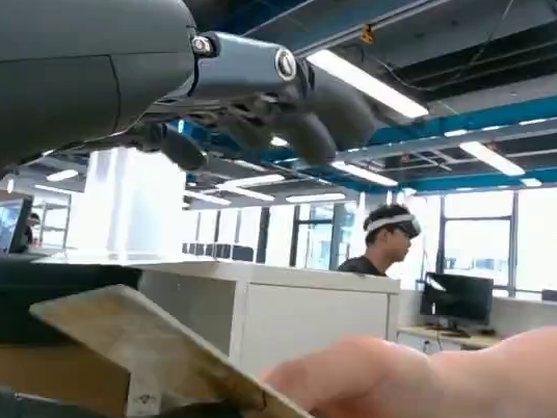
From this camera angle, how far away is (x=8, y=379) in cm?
54.6

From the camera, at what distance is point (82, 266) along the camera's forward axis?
0.62m

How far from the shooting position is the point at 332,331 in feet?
1.39

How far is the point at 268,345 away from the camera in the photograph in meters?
0.38

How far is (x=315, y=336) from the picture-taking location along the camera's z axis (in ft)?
1.34

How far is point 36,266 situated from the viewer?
58.9 centimetres
